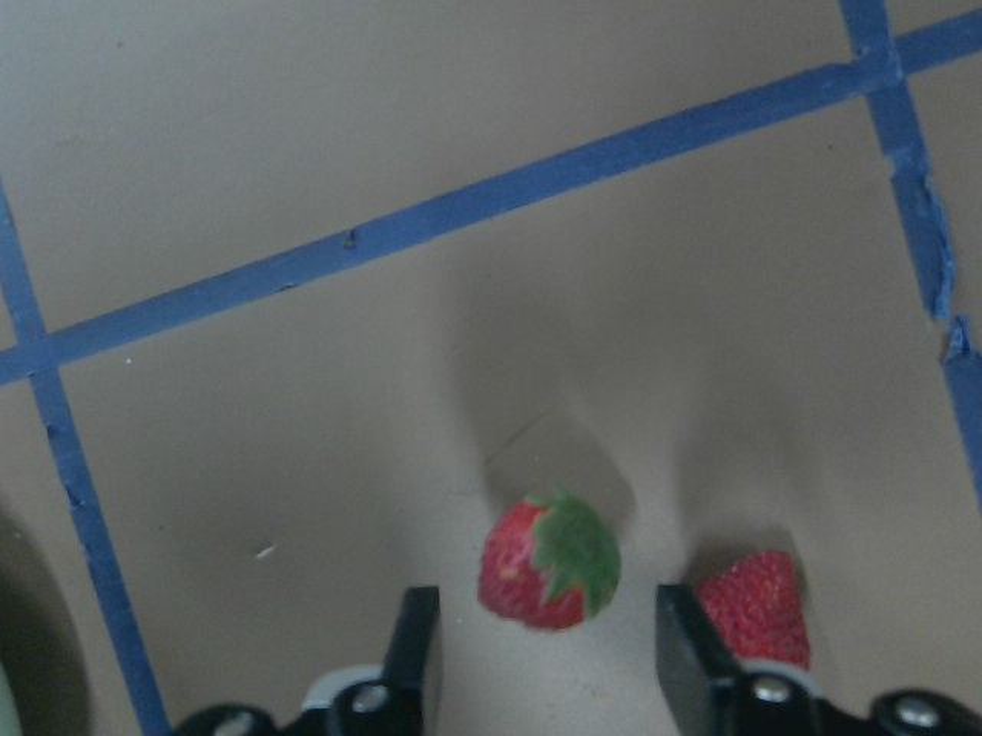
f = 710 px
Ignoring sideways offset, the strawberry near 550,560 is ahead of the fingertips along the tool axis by 0.7 cm.
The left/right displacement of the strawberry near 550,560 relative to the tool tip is 0.1 cm right.
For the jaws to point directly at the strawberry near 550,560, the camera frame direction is up.
